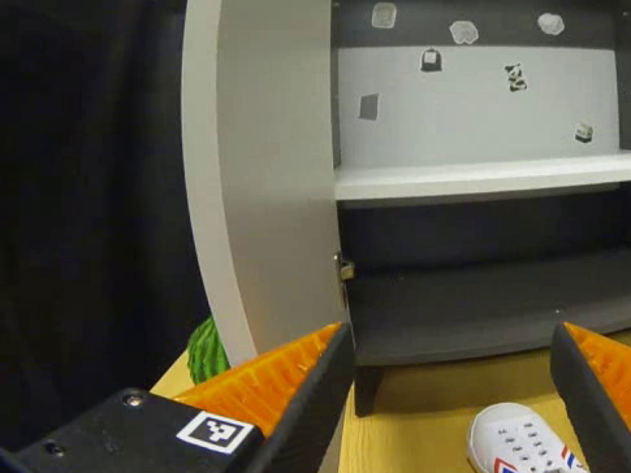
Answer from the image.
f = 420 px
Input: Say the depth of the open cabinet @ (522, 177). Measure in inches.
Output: That's 13.9 in.
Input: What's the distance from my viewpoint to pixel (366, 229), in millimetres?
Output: Roughly 647 mm.
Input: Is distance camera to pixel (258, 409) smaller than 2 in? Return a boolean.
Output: false
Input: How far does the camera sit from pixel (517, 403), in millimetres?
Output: I'd say 431 mm.
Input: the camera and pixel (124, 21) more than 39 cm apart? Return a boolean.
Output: true
